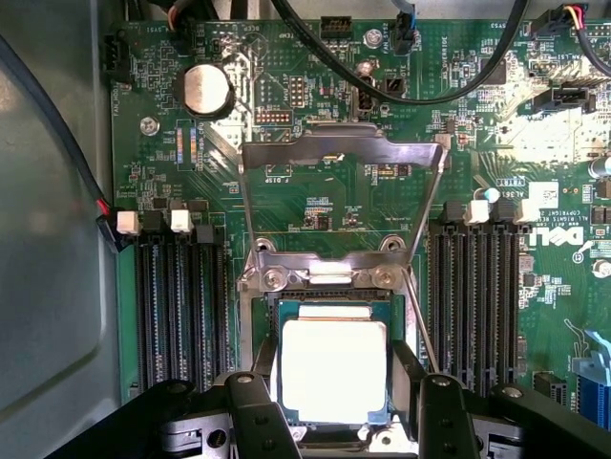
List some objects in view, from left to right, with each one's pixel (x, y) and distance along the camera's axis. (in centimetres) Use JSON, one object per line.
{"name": "black cable", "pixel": [43, 95], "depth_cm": 11.5}
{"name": "silver screw", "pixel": [149, 126], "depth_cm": 15.8}
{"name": "black RAM slot", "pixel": [175, 338], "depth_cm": 15.9}
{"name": "black RAM slot", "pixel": [222, 344], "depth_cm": 15.9}
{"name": "metal CPU socket bracket", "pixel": [266, 270], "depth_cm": 15.4}
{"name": "silver screw", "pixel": [273, 279], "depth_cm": 15.4}
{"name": "black cable", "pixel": [288, 15], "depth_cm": 12.6}
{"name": "silver screw", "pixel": [373, 37], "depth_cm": 15.8}
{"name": "black RAM slot", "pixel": [434, 303], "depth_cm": 16.1}
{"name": "silver screw", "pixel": [443, 382], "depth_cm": 9.9}
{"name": "black RAM slot", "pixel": [457, 306], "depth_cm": 16.0}
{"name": "black RAM slot", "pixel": [481, 272], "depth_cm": 15.9}
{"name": "black RAM slot", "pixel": [494, 269], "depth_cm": 16.0}
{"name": "green motherboard", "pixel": [495, 137], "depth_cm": 16.1}
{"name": "black RAM slot", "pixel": [505, 299], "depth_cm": 16.0}
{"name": "silver screw", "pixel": [512, 392], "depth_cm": 9.4}
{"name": "black RAM slot", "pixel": [513, 350], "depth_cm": 16.1}
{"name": "black cable", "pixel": [587, 49], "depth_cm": 14.7}

